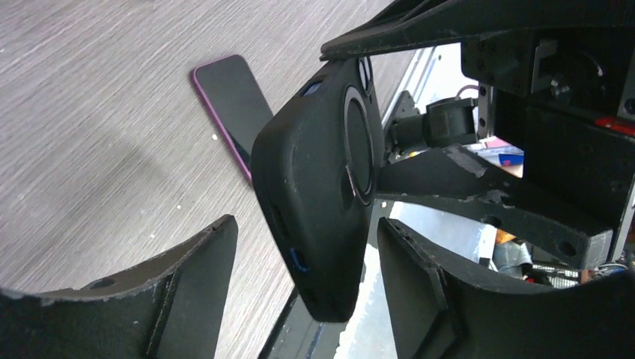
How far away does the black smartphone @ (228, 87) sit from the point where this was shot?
around 0.346 metres

